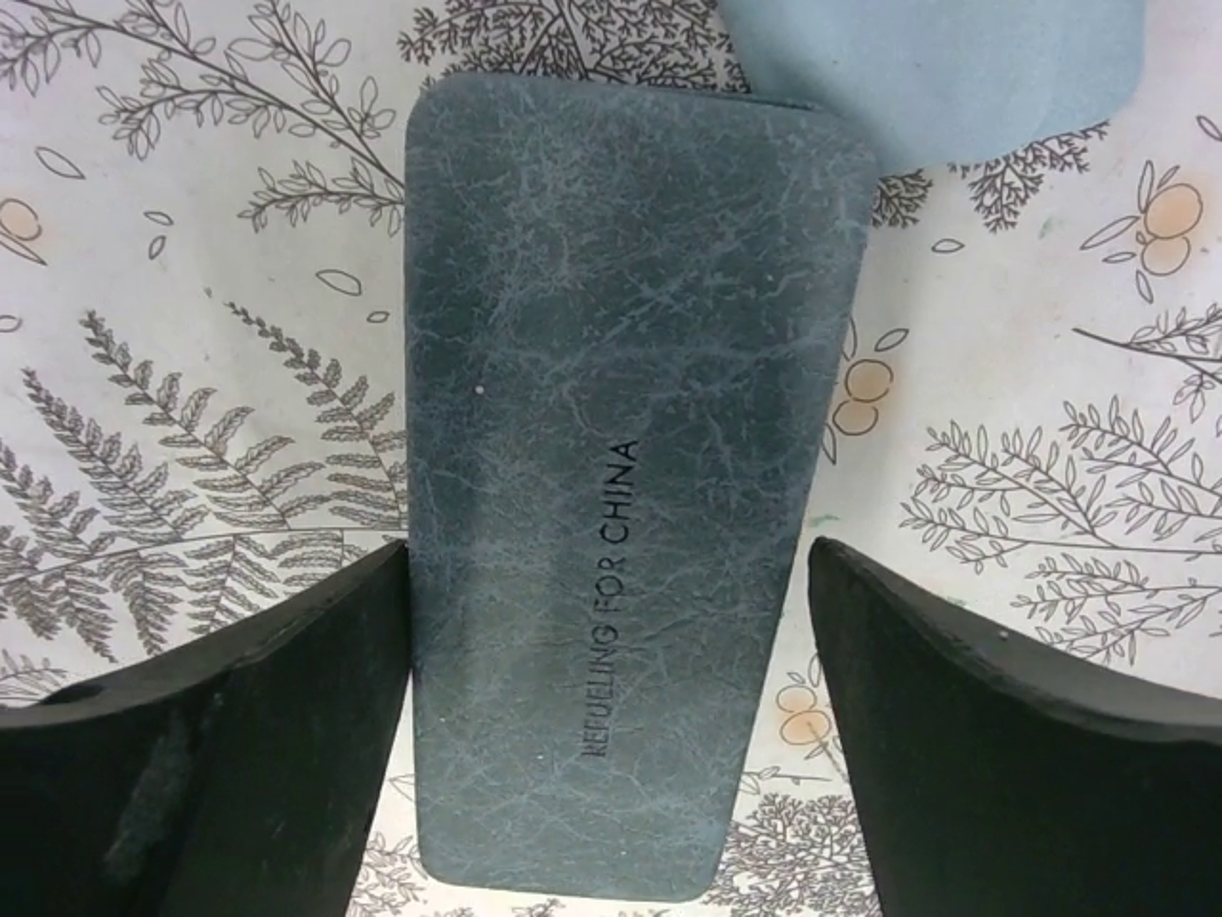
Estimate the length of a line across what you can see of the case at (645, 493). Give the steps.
Actual span ≈ 6.3 cm
Edge pixels: (409, 473), (803, 507)
Apparent span = √((803 − 409)² + (507 − 473)²) = 395 px
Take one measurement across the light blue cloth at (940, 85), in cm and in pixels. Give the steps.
Actual span ≈ 6.5 cm
Edge pixels: (753, 85), (1135, 85)
Apparent span = 1135 − 753 = 382 px
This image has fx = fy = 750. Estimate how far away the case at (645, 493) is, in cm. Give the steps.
Distance = focal length × actual span ÷ apparent span = 750 × 6.3 ÷ 395 = 12.0 cm
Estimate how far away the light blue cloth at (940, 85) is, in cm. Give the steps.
Distance = focal length × actual span ÷ apparent span = 750 × 6.5 ÷ 382 = 12.8 cm
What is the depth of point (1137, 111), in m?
0.129
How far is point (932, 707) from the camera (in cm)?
9.3
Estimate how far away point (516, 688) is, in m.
0.136
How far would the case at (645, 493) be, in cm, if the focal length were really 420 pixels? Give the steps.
Distance = focal length × actual span ÷ apparent span = 420 × 6.3 ÷ 395 = 6.7 cm
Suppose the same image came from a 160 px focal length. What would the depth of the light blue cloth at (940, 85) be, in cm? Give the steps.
Distance = focal length × actual span ÷ apparent span = 160 × 6.5 ÷ 382 = 2.7 cm
